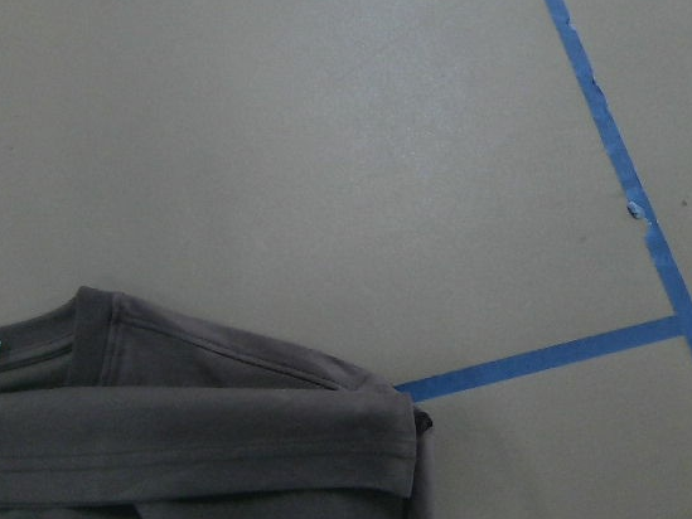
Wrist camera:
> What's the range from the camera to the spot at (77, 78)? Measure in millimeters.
It's about 343 mm away.
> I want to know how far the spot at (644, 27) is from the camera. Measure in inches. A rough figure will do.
Roughly 13 in from the viewpoint.
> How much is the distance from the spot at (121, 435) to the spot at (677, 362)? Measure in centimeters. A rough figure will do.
About 27 cm, straight-line.
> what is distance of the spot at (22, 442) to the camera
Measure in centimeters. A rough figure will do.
The spot at (22, 442) sits about 29 cm away.
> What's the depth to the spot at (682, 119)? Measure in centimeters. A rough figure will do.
About 31 cm.
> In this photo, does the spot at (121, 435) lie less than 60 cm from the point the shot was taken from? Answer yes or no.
yes
